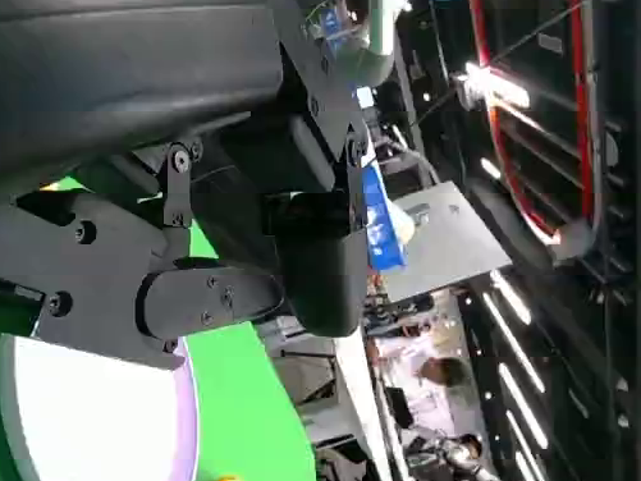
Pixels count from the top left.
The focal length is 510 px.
(1) camera to the plate at pixel (95, 440) distance pls
Solution: 0.29 m
(2) Where along the depth axis is the surface at (564, 255), counting from the camera?
Solution: 4.70 m
(3) nearer the camera? the surface at (495, 184) or the surface at (424, 253)
Solution: the surface at (424, 253)
(4) If you measured straight from the surface at (564, 255) to the plate at pixel (95, 440) with a ruler, what would you get?
Solution: 5.00 m
(5) Estimate depth: the surface at (640, 64).
Solution: 3.16 m
(6) Camera distance of the surface at (618, 60)?
Solution: 3.64 m
(7) How far away does the surface at (621, 150) sit from the point where this was shot?
Solution: 3.89 m
(8) Range to the surface at (625, 211)?
Solution: 4.02 m
